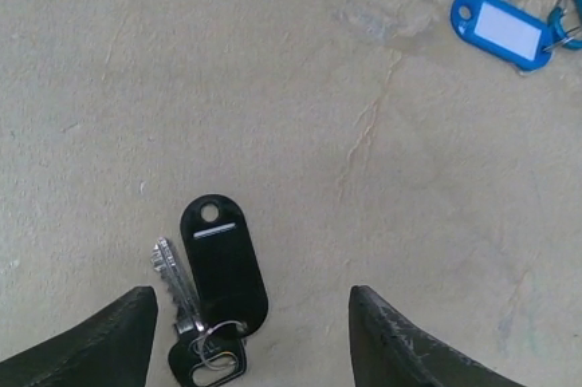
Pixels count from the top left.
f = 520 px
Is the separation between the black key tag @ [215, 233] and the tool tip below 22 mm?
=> no
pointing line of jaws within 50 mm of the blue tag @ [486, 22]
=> no
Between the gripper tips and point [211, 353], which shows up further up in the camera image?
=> the gripper tips
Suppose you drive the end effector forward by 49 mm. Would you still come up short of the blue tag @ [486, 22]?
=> yes
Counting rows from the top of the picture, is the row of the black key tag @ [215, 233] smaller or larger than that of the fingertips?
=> smaller
